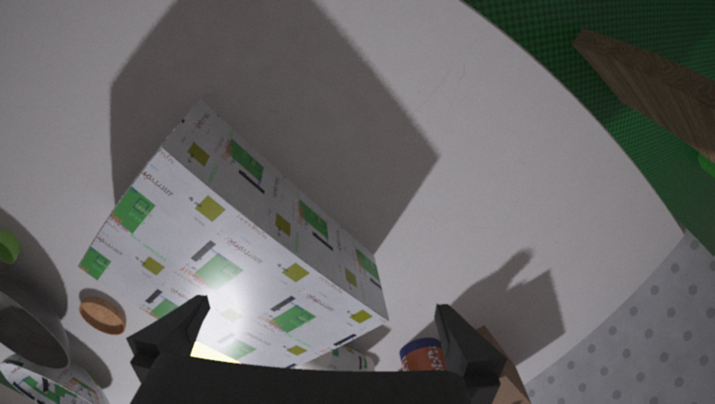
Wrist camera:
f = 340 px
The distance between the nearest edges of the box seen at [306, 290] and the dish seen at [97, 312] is 14 centimeters.
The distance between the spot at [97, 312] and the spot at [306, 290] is 31 centimeters.
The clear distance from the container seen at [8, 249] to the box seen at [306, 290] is 17 centimeters.
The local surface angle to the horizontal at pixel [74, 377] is 52 degrees.
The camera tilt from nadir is 36 degrees.
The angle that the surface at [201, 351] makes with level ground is 0 degrees.
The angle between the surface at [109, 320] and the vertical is 90 degrees.
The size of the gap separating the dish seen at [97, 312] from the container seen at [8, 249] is 10 centimeters.
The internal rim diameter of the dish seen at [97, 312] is 6 centimeters.
